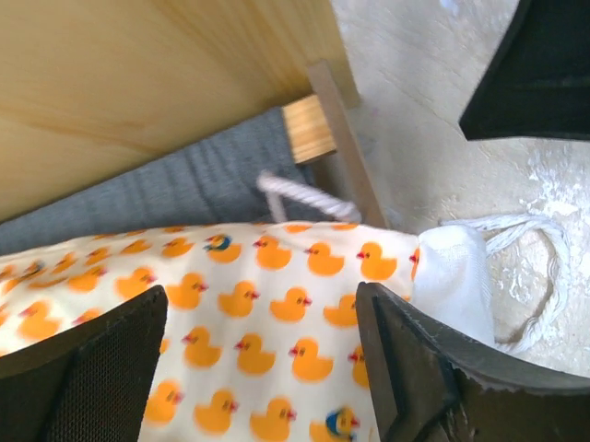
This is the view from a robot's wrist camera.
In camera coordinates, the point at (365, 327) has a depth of 140mm.
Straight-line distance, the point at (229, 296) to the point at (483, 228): 174mm.
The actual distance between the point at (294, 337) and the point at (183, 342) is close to 44mm.
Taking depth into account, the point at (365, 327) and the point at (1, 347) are 157mm apart.
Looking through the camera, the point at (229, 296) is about 160mm away.
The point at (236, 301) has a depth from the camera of 159mm.
